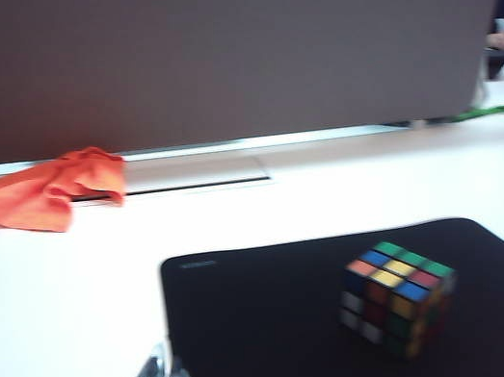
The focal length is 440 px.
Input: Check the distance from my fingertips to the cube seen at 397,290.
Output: The fingertips are 26 centimeters from the cube seen at 397,290.
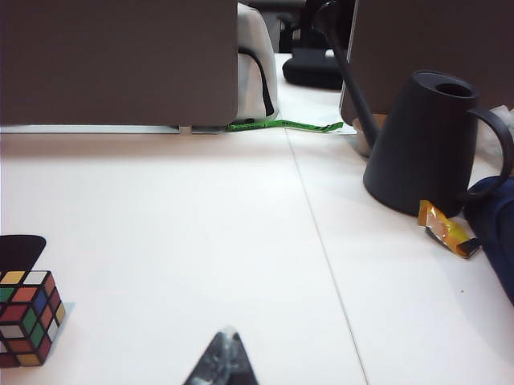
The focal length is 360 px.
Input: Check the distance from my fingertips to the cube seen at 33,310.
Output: The fingertips are 28 centimeters from the cube seen at 33,310.
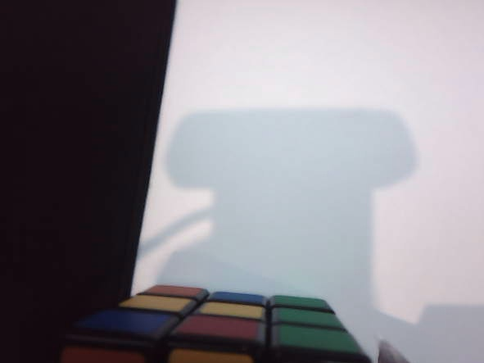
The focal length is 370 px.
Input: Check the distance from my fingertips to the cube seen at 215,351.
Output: The fingertips are 2 centimeters from the cube seen at 215,351.
